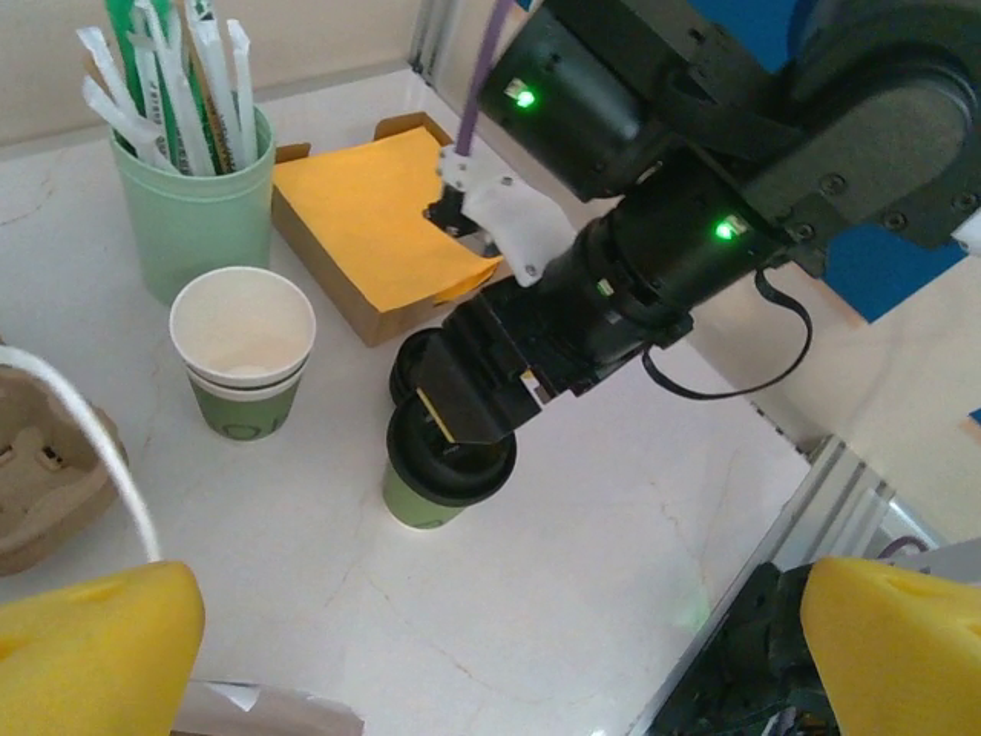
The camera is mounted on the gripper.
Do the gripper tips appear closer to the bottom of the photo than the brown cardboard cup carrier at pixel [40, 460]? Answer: Yes
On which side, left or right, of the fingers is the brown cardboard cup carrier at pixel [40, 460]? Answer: left
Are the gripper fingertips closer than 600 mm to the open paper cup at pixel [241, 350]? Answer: Yes
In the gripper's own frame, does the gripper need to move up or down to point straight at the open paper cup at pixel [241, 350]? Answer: down
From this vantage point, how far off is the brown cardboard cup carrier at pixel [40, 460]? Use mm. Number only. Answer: 381
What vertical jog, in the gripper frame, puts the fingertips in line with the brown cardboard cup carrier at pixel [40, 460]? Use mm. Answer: 147 down
